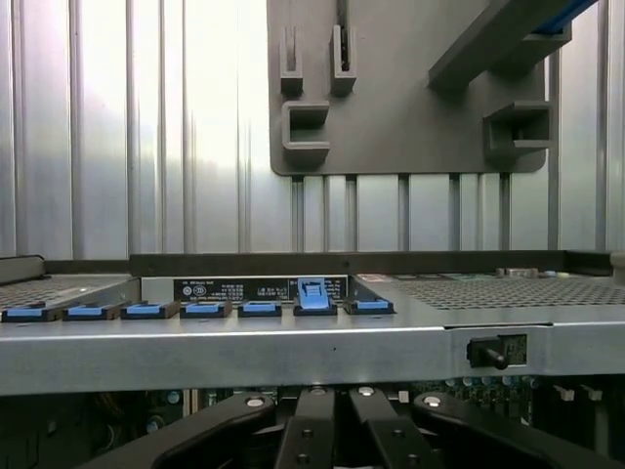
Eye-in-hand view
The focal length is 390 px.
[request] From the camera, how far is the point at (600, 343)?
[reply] 0.123 m
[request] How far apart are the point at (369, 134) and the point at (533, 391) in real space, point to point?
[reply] 0.224 m
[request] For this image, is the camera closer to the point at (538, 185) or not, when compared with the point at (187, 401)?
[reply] no
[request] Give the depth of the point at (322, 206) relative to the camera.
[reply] 0.290 m
